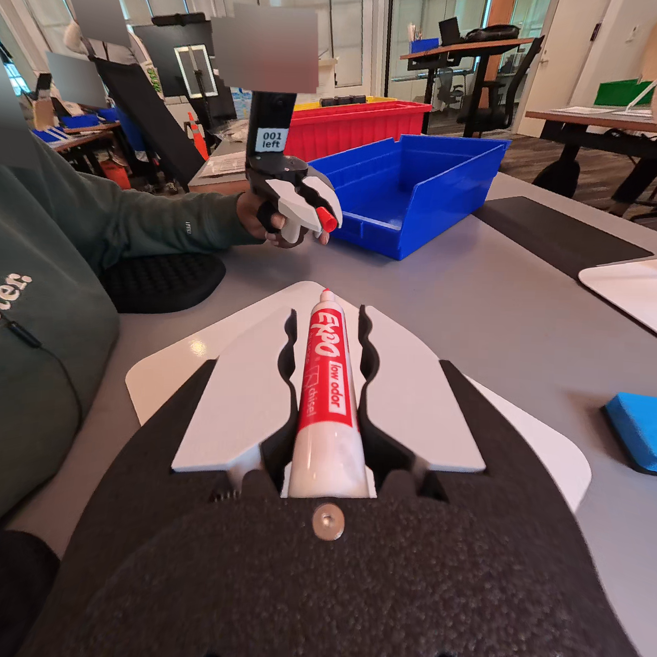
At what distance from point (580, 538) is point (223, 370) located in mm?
92

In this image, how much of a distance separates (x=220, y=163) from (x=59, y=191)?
0.615 meters

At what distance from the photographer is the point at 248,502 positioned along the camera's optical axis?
5.2 cm

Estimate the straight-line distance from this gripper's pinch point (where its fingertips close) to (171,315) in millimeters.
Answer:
271

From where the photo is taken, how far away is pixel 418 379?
0.086 metres

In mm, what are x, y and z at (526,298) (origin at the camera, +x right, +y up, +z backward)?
(224, 34, -311)

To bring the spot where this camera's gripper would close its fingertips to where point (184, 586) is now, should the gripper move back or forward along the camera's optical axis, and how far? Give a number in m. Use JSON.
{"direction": "back", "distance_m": 0.102}

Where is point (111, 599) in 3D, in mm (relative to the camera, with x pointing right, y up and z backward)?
(-32, -40, -41)

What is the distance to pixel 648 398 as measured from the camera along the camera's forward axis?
0.190 metres

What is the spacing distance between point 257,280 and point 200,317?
0.308ft

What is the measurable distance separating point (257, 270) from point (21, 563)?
1.100 ft

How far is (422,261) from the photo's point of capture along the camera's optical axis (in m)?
0.387

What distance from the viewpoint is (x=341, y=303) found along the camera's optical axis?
1.073 ft

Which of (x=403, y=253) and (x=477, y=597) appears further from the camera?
(x=403, y=253)

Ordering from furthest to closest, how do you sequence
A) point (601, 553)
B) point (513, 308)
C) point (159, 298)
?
point (159, 298) → point (513, 308) → point (601, 553)

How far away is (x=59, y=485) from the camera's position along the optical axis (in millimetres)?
194

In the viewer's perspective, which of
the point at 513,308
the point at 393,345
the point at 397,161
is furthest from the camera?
the point at 397,161

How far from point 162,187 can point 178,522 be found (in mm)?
4686

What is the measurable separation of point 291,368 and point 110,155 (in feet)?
15.766

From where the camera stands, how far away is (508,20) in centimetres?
316.4

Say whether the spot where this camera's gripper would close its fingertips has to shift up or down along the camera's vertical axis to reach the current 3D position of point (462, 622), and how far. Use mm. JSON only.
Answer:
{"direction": "down", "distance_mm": 50}

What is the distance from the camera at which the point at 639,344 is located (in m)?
0.251

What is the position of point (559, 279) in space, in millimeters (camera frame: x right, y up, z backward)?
(279, 59, -333)

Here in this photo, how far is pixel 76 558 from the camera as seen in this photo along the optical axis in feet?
0.158

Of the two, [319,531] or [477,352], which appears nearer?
[319,531]

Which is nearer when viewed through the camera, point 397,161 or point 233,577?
point 233,577

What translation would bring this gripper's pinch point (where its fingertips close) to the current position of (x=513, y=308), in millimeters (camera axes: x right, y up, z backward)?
(201, 13, -155)
